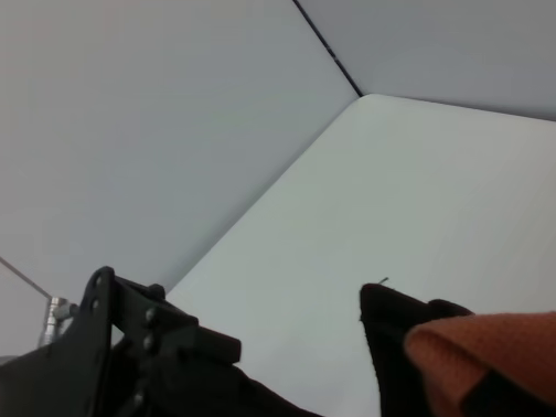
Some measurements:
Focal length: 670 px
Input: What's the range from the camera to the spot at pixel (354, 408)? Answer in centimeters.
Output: 46.2 centimeters
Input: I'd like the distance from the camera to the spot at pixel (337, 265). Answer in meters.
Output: 0.581 meters
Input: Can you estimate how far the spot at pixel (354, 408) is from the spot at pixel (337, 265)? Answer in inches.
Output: 5.9 inches
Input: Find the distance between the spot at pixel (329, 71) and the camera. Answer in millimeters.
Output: 761 millimeters
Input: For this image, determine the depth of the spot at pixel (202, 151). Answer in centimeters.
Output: 72.1 centimeters
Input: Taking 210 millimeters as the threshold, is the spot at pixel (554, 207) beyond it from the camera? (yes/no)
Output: yes
